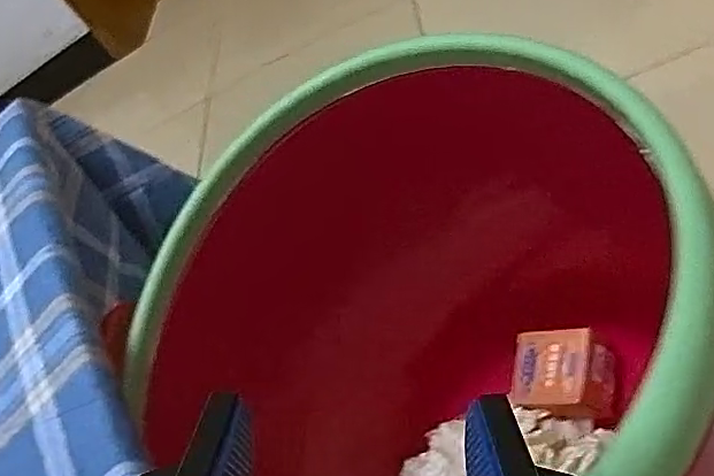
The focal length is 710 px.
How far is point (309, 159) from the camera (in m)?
0.34
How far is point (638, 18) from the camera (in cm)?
103.8
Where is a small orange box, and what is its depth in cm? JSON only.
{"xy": [562, 368], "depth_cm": 39.8}
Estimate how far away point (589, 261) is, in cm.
36.6
